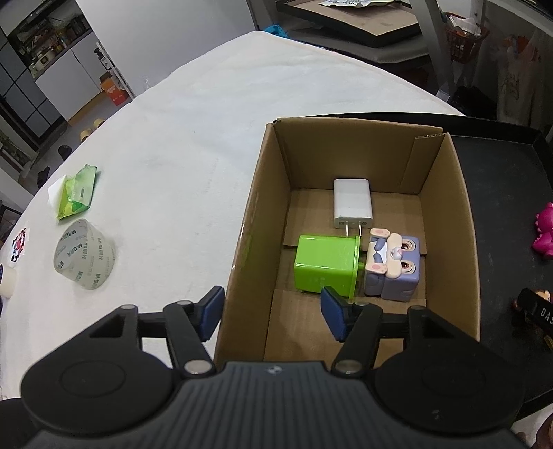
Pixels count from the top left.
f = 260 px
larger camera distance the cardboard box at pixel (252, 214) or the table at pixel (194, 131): The table.
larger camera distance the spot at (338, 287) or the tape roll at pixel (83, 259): The tape roll at pixel (83, 259).
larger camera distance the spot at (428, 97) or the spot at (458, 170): The spot at (428, 97).
